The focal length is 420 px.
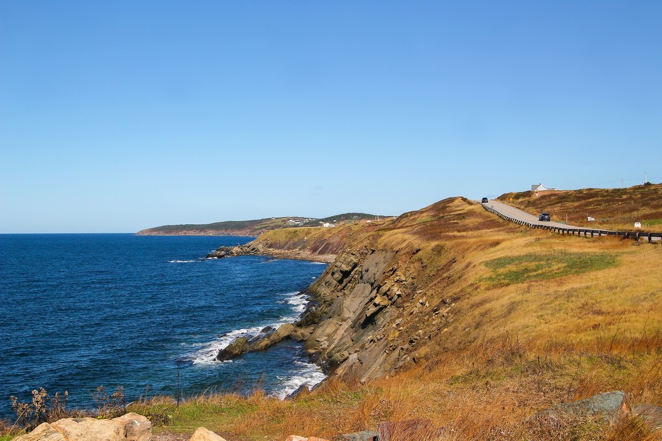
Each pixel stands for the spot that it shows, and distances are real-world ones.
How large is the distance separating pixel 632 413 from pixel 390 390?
7322 mm

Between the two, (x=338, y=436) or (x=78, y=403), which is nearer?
(x=338, y=436)

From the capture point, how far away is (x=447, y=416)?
33.2 ft

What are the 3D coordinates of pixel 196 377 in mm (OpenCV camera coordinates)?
(-10264, 12034, 32344)

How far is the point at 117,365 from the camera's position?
34.8 metres

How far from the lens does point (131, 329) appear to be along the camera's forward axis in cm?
4616

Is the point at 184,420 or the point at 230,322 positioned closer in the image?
the point at 184,420

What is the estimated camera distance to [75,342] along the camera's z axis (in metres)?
41.1

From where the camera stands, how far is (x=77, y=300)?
6169 cm

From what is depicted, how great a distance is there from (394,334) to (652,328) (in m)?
15.8

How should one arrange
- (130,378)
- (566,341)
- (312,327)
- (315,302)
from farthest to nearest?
1. (315,302)
2. (312,327)
3. (130,378)
4. (566,341)

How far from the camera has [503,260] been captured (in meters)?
31.7

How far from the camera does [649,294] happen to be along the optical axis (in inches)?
723

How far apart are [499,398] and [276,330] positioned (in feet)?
114

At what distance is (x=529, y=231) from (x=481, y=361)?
35453 mm

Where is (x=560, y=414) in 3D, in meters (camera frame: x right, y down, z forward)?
(4.78, 4.04, 8.83)

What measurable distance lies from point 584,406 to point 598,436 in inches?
40.5

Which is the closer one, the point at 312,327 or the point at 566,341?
the point at 566,341

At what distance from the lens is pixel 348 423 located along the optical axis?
10.9 meters

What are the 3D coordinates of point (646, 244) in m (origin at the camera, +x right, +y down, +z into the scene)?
(21.88, 1.67, 29.38)

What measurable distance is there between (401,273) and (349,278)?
1753cm

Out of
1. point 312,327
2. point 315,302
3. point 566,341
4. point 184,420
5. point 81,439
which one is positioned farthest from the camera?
point 315,302

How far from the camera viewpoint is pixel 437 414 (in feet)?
34.2
